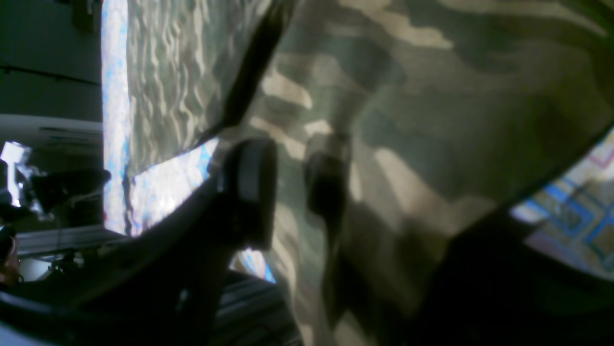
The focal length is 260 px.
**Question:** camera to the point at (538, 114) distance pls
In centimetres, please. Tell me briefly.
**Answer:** From the viewpoint of this photo, the point at (538, 114) is 6.6 centimetres away.

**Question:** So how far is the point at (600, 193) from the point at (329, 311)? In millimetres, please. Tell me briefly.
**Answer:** Measured point to point, the point at (600, 193) and the point at (329, 311) are 95 millimetres apart.

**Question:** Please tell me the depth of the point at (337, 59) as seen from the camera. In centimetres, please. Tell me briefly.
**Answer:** The z-distance from the camera to the point at (337, 59) is 10.7 centimetres.

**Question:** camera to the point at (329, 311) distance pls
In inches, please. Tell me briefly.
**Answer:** The z-distance from the camera to the point at (329, 311) is 4.4 inches.

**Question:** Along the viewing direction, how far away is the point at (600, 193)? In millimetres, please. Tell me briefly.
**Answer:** In this image, the depth of the point at (600, 193) is roughly 61 millimetres.

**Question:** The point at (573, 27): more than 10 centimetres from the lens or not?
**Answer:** no

